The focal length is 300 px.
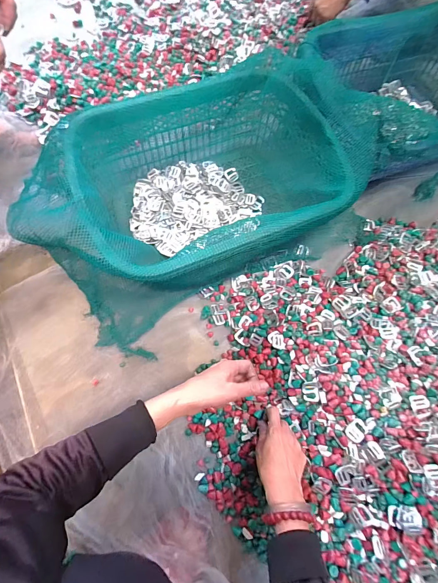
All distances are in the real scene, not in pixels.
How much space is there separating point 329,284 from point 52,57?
2.931ft

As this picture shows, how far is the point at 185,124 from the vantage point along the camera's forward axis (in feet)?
2.015

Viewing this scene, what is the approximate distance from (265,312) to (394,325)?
0.231 m

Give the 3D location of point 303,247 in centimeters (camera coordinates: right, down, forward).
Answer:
(18.1, -9.5, 64.4)

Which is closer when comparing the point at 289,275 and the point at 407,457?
the point at 407,457

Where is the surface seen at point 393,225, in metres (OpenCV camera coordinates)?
(0.383, -0.146, 0.665)

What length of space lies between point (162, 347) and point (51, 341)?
20.0cm

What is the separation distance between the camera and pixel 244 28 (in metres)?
0.815

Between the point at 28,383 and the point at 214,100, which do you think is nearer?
the point at 28,383

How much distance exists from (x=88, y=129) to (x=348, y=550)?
0.806 meters

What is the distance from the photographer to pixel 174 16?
2.770 feet

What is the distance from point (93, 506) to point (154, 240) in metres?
0.449

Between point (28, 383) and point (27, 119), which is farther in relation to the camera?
point (27, 119)

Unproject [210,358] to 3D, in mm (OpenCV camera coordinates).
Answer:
(-16, 124, 563)

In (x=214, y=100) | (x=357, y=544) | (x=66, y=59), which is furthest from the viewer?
(x=66, y=59)

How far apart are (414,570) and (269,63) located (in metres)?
0.883

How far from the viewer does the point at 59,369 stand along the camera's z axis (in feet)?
1.751

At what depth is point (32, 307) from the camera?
0.558 metres

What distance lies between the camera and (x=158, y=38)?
0.830 metres

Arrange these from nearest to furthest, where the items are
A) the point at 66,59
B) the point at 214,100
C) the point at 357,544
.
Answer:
1. the point at 357,544
2. the point at 214,100
3. the point at 66,59

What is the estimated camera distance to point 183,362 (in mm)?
559

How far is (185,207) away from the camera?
2.054ft

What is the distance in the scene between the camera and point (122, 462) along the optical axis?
1.178 ft
